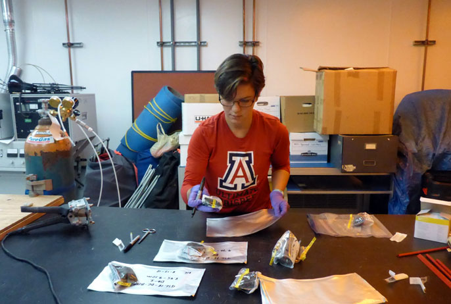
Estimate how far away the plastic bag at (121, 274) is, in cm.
85.6
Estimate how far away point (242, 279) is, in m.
0.827
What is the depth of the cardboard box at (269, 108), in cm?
249.2
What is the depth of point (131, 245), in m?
1.042
